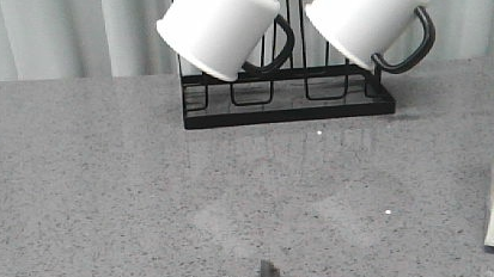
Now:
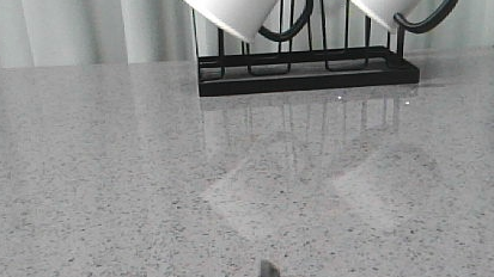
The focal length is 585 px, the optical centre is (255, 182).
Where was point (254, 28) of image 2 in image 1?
[237, 68]
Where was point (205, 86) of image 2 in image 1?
[190, 119]
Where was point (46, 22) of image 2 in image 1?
[29, 36]
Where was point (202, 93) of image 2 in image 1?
[187, 125]
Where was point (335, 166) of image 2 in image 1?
[312, 230]
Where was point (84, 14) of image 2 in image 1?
[67, 28]
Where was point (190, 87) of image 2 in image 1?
[175, 115]
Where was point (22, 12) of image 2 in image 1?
[4, 26]
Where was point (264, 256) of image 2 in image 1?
out of view
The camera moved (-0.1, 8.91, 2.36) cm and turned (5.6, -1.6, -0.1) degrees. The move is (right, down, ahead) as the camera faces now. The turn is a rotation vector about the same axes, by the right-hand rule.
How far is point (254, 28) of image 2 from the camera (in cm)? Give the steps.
In image 1: (237, 68)
Lens distortion: small
With the camera's turn undone = (237, 68) rotated by (-5.6, 1.6, 0.1) degrees = (254, 126)
Shift in y = 126 - 28 = 98 px
Pixels from centre = 126 - 182 = -56 px
Depth = (focal length * move down - pixels from centre * move ahead) / shift = (585 * 8.91 - (-56) * 2.36) / 98 = (5212.35 - (-132.16)) / 98 = 5344.51 / 98 = 54.5 cm
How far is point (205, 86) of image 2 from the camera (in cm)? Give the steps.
In image 1: (190, 119)
Lens distortion: small
With the camera's turn undone = (190, 119) rotated by (-5.6, 1.6, 0.1) degrees = (207, 176)
Shift in y = 176 - 86 = 90 px
Pixels from centre = 176 - 182 = -6 px
Depth = (focal length * move down - pixels from centre * move ahead) / shift = (585 * 8.91 - (-6) * 2.36) / 90 = (5212.35 - (-14.16)) / 90 = 5226.51 / 90 = 58.1 cm
